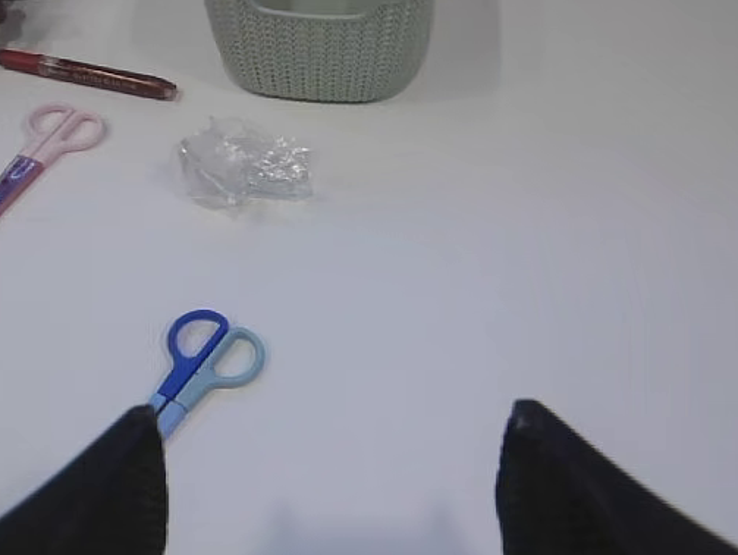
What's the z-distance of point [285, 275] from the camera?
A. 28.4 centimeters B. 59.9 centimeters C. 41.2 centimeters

C.

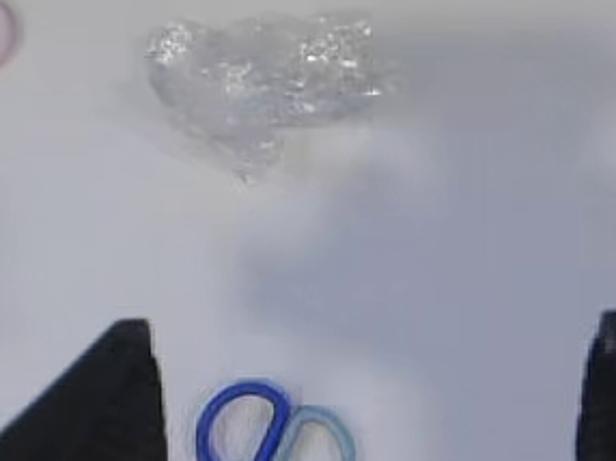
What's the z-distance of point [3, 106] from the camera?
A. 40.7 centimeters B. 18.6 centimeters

A.

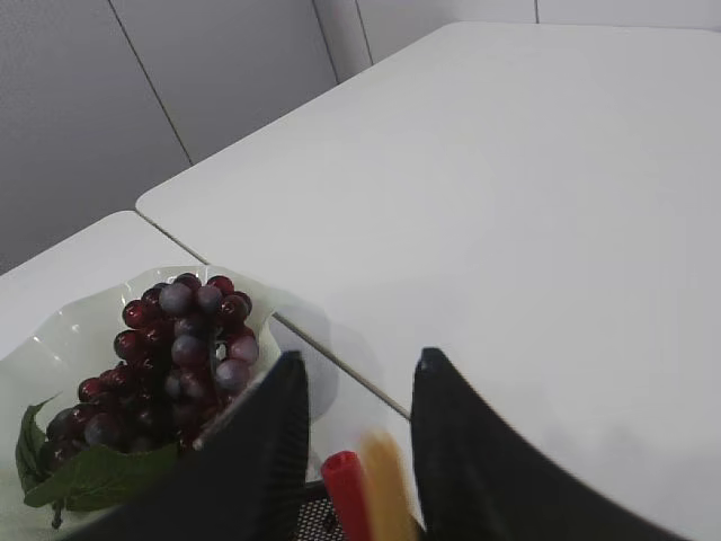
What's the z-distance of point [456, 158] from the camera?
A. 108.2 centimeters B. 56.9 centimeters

B.

